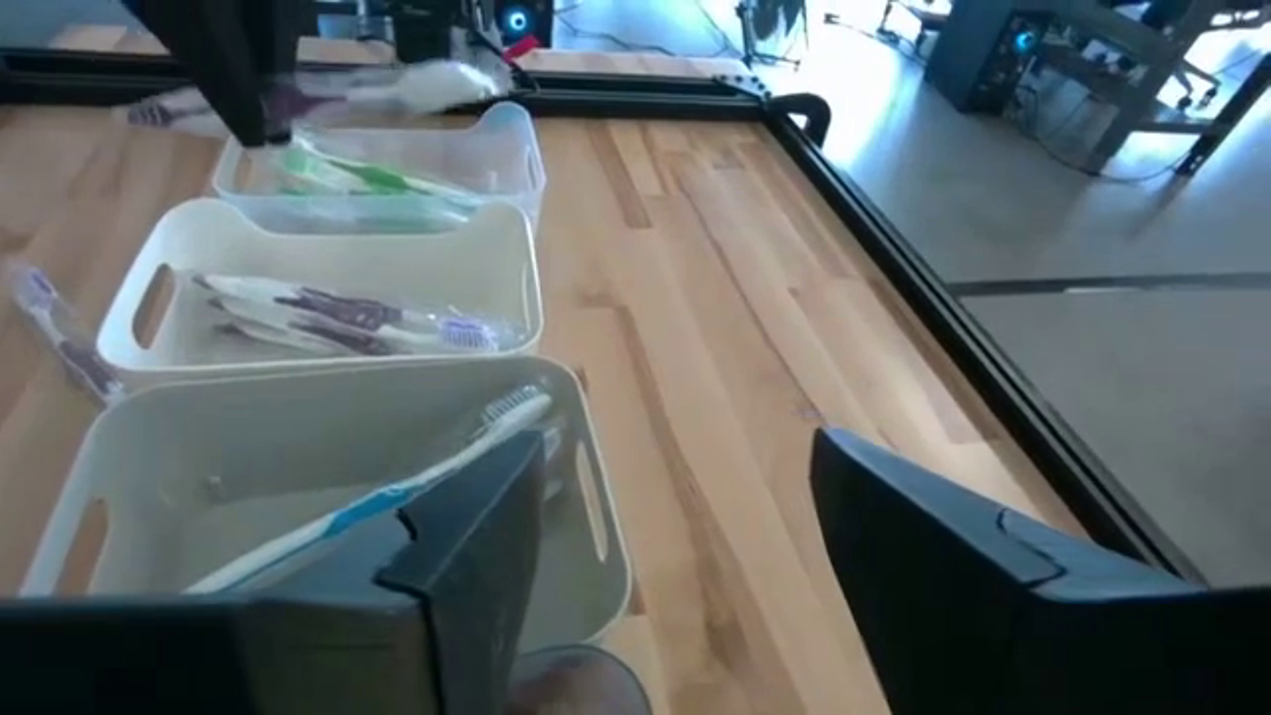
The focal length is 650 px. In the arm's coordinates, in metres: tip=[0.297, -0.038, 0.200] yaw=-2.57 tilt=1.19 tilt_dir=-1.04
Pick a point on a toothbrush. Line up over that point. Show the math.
Toothbrush: at (523, 406)
Spot straight below the gripper: below the image
Error right in the image ≈ -0.048 m
Error up in the image ≈ 0.132 m
Image right, in the arm's axes = (cos(yaw), sin(yaw)) = (cos(-2.57), sin(-2.57)) = (-0.841, -0.541)
Image up, in the arm's axes = (-sin(yaw), cos(yaw)) = (0.541, -0.841)
Move = error right × image right + error up × image up = -0.048 × (-0.841, -0.541) + 0.132 × (0.541, -0.841) = (0.112, -0.085) m
Target = tip + move = (0.297, -0.038) + (0.112, -0.085) = (0.409, -0.123) m
Distance to move = √(0.112² + (-0.085)²) = 0.141 m
Lined up before the move (within 0.02 m)? 0.141 ≥ 0.02, so no
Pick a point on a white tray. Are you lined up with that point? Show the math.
White tray: at (465, 269)
Spot straight below the gripper: below the image
Error right in the image ≈ -0.104 m
Error up in the image ≈ 0.278 m
Image right, in the arm's axes = (cos(yaw), sin(yaw)) = (cos(-2.57), sin(-2.57)) = (-0.841, -0.541)
Image up, in the arm's axes = (-sin(yaw), cos(yaw)) = (0.541, -0.841)
Move = error right × image right + error up × image up = -0.104 × (-0.841, -0.541) + 0.278 × (0.541, -0.841) = (0.238, -0.178) m
Target = tip + move = (0.297, -0.038) + (0.238, -0.178) = (0.535, -0.216) m
Distance to move = √(0.238² + (-0.178)²) = 0.297 m
Lined up (within 0.02 m)? 0.297 ≥ 0.02, so no
